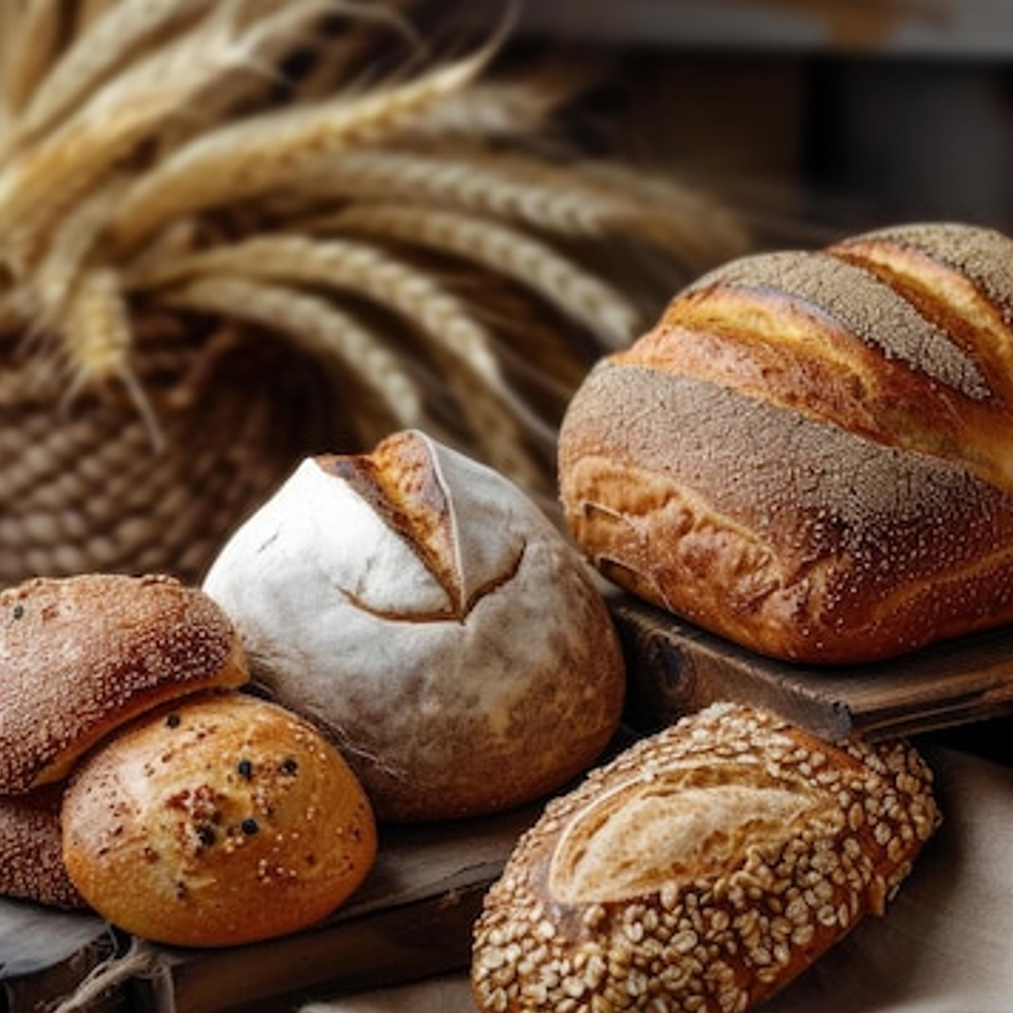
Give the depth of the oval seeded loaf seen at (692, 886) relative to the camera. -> 94.1 centimeters.
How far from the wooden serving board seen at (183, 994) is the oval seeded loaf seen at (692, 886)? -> 15.2 centimeters.
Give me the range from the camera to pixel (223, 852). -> 92.8 centimeters.
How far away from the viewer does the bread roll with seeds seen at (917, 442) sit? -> 105.0 centimeters.
